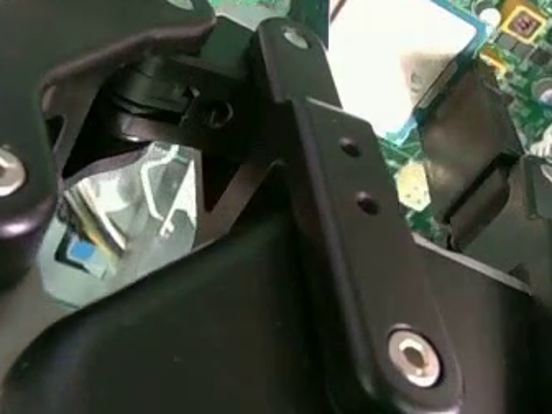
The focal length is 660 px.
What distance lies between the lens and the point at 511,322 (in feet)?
0.294

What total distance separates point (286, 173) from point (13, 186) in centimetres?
3.6

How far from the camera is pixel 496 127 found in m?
0.132

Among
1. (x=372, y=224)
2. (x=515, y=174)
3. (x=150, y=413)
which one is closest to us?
(x=150, y=413)

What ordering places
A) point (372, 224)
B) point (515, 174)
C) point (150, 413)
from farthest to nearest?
point (515, 174) > point (372, 224) > point (150, 413)

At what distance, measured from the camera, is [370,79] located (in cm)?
15.4

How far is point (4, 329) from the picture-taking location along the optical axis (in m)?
0.069

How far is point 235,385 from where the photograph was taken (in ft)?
0.213

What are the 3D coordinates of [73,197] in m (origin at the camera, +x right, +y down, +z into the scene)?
(-0.067, -0.003, 0.224)

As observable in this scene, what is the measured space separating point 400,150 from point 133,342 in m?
0.170

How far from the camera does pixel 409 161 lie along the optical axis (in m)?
0.223

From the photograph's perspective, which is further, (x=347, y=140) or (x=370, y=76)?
(x=370, y=76)

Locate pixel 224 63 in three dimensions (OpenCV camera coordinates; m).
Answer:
(-0.009, -0.024, 0.111)

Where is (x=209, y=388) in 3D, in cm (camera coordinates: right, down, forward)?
(-0.6, 1.7, 6.4)

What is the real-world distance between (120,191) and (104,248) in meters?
0.022

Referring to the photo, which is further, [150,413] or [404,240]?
[404,240]

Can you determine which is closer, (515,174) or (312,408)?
(312,408)

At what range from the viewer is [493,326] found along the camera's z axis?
0.087m

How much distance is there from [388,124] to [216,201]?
0.065 metres

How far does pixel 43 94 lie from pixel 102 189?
165 millimetres

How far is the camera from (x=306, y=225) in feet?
0.267

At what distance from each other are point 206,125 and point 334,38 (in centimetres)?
4.9

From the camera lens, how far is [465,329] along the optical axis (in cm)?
8.4
